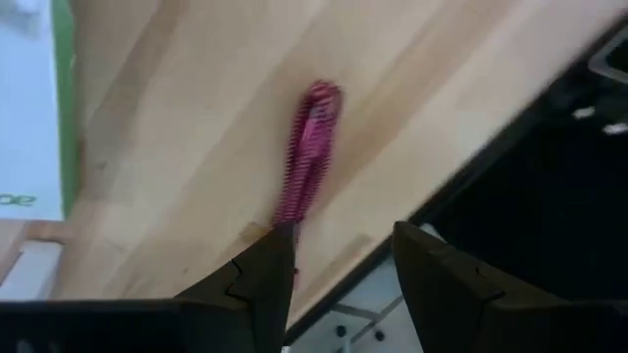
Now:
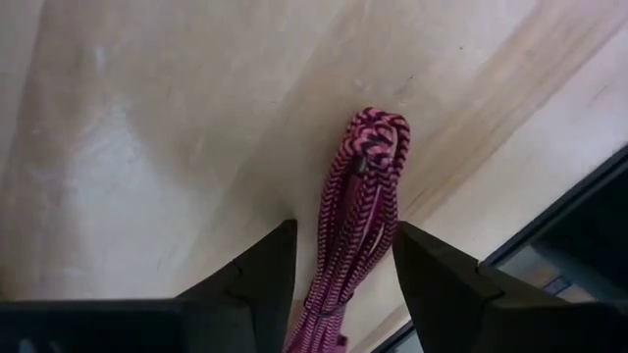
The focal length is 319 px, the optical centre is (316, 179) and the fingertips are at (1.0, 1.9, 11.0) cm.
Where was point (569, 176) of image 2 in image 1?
[456, 158]
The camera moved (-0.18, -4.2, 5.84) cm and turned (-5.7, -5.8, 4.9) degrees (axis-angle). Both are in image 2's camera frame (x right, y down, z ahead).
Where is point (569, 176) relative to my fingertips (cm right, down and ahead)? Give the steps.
Same point in image 1: (456, 158)
Lens distortion: small
Without the rotation = (456, 158) rotated by (5.7, 5.8, -4.9) degrees = (495, 110)
Disparity in x = 495 - 569 = -74 px
Pixels from centre = 495 - 316 = 179 px
Depth = (focal length × move right - pixels from centre × move ahead) / disparity = (319 × (-0.18) - 179 × 5.84) / (-74) = (-57.42 - 1045.36) / (-74) = -1102.78 / (-74) = 14.9 cm
Right of the camera ≈ 12.0 cm
Down from the camera ≈ -0.2 cm
Offset = (right, down, depth) - fingertips = (12.0, -0.2, 14.9) - (1.0, 1.9, 11.0) = (11.0, -2.1, 3.9) cm
Between the fingers? no
